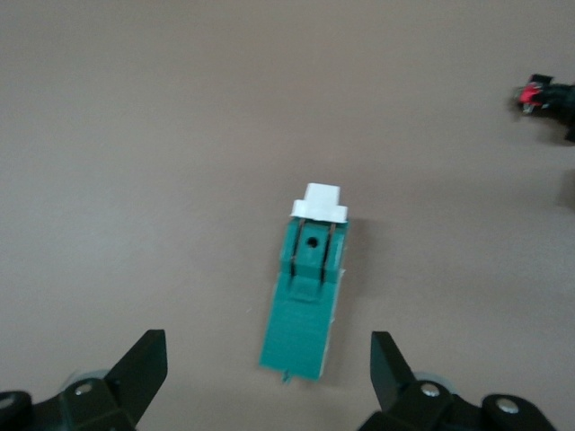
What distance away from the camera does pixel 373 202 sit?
297 mm

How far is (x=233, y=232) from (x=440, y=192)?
0.590 ft

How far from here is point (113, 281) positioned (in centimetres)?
30.5

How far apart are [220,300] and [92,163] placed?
0.19 metres

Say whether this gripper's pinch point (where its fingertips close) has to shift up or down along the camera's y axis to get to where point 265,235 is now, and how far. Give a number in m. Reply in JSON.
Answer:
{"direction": "up", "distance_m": 0.048}

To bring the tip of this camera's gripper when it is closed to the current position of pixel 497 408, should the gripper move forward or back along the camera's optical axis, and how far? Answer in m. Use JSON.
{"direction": "back", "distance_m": 0.069}

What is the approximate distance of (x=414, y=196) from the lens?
294 millimetres

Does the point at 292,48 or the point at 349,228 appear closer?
the point at 349,228

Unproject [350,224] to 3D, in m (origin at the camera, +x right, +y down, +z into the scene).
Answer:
(0.051, 0.004, 0.293)

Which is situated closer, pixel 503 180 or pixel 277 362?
pixel 277 362

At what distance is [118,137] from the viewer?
1.152ft

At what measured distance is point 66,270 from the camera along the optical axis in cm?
31.4

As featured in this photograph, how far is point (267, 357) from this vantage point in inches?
9.52

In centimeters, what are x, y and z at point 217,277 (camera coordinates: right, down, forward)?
(-6.1, 4.9, 29.4)

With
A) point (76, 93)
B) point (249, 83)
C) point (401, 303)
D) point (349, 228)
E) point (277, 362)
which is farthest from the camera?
point (76, 93)

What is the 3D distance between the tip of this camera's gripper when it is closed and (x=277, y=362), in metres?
0.08

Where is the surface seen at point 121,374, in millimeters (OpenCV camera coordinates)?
(-56, 52, 115)

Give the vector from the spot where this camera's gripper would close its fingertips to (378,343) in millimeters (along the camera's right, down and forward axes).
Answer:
(45, -13, -28)

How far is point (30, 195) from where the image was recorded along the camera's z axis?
0.34 m

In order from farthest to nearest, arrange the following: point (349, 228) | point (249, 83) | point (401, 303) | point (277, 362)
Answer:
point (249, 83) > point (349, 228) > point (401, 303) > point (277, 362)

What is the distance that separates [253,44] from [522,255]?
12.61 inches

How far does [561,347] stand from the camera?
247 millimetres

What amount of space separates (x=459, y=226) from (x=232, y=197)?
7.65 inches

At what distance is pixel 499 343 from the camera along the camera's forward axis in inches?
9.92

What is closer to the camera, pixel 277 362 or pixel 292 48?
pixel 277 362

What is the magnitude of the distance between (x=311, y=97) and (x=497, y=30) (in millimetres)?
191

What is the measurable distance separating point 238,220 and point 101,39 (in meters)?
0.28
